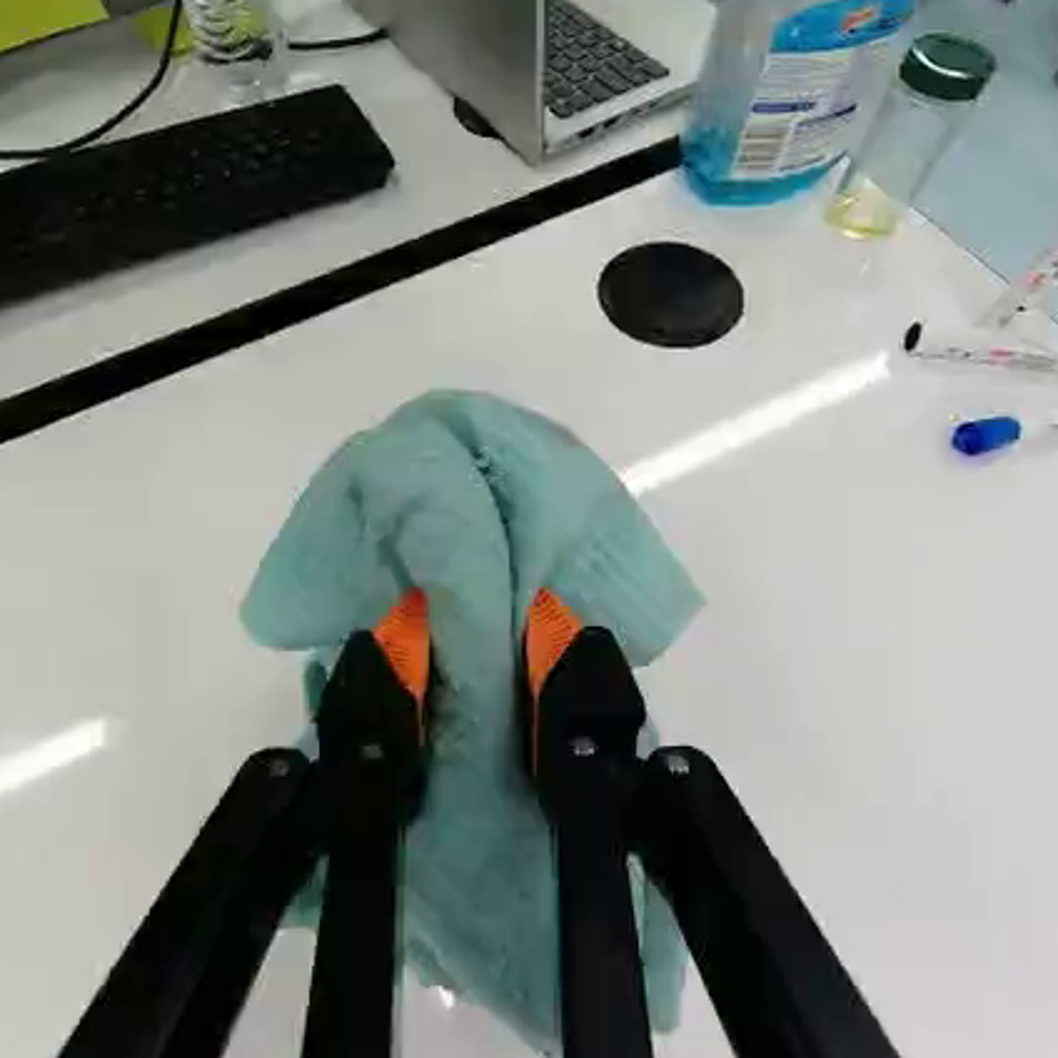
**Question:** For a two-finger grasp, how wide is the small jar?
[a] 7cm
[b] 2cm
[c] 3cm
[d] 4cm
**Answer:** d

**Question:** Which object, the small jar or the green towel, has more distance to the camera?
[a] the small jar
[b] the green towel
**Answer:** a

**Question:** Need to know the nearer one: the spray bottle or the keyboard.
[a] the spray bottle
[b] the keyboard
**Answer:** a

